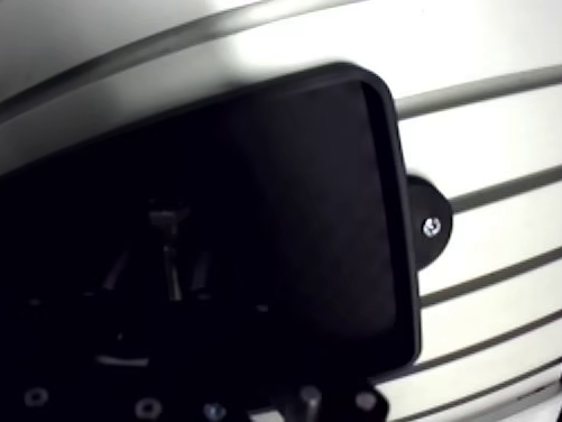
Query: The spot at (295, 43) and the spot at (368, 282): which is further from the camera?
Result: the spot at (368, 282)
Query: The spot at (510, 309) and the spot at (8, 165): which is further from the camera?
Result: the spot at (510, 309)
Query: How distant is the spot at (85, 29) from the spot at (295, 43), in centimeters?
Result: 8.0 centimeters
Query: what depth is the spot at (85, 29) at
(in centimeters)
Result: 14.1 centimeters
Query: Camera distance of the spot at (270, 70), in centimeters?
Result: 15.5 centimeters
